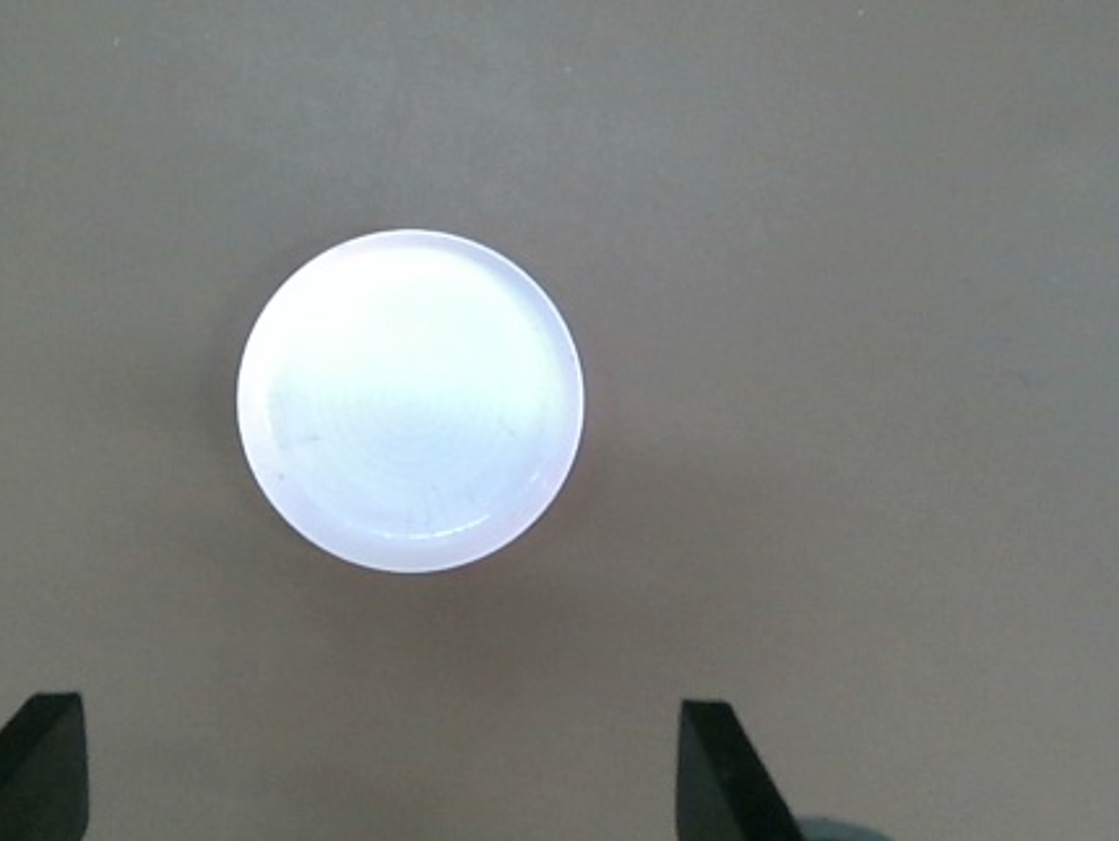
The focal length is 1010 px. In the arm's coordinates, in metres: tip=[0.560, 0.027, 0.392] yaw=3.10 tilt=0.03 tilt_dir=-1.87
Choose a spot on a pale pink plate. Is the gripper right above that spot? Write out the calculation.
Pale pink plate: at (409, 399)
Spot straight below the gripper: (427, 405)
Error right in the image ≈ -0.009 m
Error up in the image ≈ 0.004 m
Image right, in the arm's axes = (cos(yaw), sin(yaw)) = (cos(3.10), sin(3.10)) = (-0.999, 0.042)
Image up, in the arm's axes = (-sin(yaw), cos(yaw)) = (-0.042, -0.999)
Move = error right × image right + error up × image up = -0.009 × (-0.999, 0.042) + 0.004 × (-0.042, -0.999) = (0.009, -0.004) m
New position = tip + move = (0.560, 0.027) + (0.009, -0.004) = (0.569, 0.023) m
Distance to move = √(0.009² + (-0.004)²) = 0.010 m
Lined up (within 0.02 m)? 0.010 < 0.02, so yes
